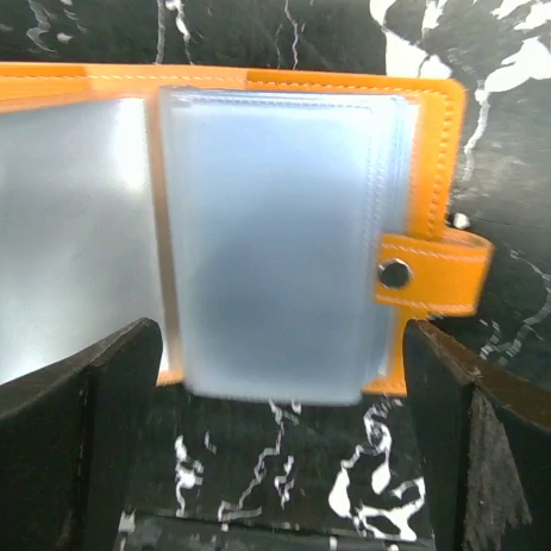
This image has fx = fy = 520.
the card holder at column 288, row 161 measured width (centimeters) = 6.0
